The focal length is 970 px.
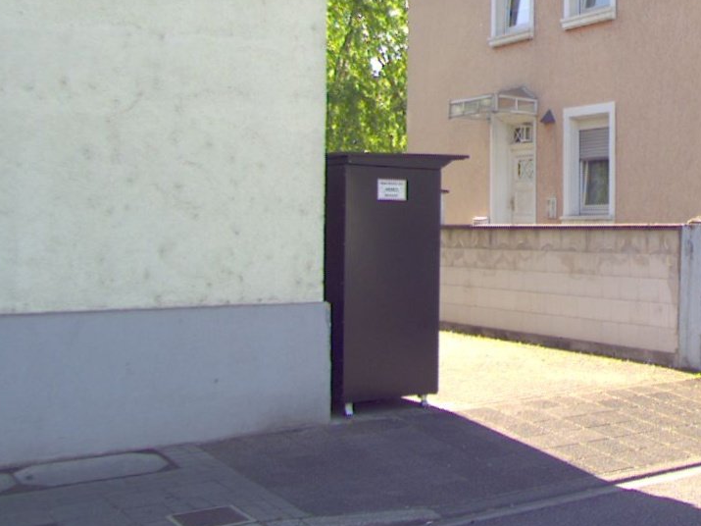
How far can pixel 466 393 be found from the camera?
838 cm

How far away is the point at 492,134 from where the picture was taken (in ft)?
60.4

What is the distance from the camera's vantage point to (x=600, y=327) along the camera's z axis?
10.8 m

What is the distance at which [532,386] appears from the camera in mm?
8545

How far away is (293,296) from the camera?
7.34 m

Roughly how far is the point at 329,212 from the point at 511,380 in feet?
7.98

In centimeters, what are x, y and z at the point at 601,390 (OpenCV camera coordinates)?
(222, 109, 844)

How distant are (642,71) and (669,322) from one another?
20.3ft

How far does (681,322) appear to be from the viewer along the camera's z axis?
962 centimetres

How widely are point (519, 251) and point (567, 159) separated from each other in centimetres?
486

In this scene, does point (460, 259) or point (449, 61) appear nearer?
point (460, 259)

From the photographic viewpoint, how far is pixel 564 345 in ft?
36.7

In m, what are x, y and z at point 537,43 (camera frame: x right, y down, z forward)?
(3.34, -3.79, 17.15)

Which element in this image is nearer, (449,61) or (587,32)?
(587,32)

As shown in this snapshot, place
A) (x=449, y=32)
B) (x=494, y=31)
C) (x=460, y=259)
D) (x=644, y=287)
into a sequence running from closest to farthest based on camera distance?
(x=644, y=287)
(x=460, y=259)
(x=494, y=31)
(x=449, y=32)

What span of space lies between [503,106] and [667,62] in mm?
3339

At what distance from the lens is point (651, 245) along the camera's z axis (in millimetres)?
10022

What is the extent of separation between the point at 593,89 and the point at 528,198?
2.86 meters

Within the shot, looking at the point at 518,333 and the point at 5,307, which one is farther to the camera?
the point at 518,333

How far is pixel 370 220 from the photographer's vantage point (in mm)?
7626

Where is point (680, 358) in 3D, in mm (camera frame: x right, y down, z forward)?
(3395, 965, 9659)

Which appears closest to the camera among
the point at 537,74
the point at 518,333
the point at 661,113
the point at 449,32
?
the point at 518,333

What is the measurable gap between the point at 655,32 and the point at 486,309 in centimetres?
528
